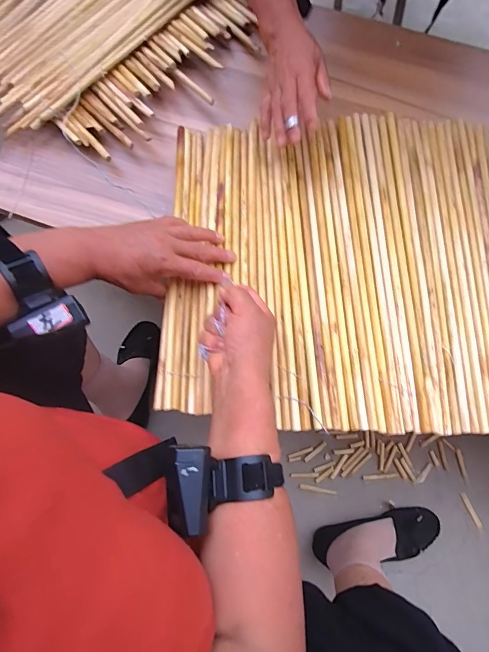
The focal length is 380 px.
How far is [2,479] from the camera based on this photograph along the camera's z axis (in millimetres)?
231

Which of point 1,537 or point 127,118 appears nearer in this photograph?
point 1,537

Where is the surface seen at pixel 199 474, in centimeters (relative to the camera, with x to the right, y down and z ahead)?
(-3.5, 12.0, 30.0)

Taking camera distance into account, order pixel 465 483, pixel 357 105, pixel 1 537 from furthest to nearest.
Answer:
pixel 465 483 → pixel 357 105 → pixel 1 537

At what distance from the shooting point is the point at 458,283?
1.545 ft

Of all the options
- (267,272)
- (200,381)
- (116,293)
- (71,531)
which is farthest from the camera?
(116,293)

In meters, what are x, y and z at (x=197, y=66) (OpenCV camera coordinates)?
(-0.072, -0.408, 0.644)

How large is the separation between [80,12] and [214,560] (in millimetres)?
807

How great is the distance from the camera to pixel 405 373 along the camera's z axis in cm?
43.5

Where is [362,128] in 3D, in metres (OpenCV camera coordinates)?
(0.172, -0.283, 0.561)

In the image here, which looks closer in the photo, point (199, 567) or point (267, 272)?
point (199, 567)

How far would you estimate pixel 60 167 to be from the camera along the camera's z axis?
632 mm

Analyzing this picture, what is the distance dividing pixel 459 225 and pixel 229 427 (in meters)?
0.409

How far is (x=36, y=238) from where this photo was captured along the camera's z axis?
0.406 meters

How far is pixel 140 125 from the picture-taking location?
0.597 meters

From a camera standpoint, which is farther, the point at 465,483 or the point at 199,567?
the point at 465,483

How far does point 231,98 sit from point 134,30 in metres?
0.167

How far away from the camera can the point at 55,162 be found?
2.092 ft

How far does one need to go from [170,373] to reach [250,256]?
183mm

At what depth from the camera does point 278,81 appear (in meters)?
0.501

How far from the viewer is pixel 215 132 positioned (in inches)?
23.64

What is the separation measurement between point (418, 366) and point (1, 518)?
411mm

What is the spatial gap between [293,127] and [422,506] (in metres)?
0.673
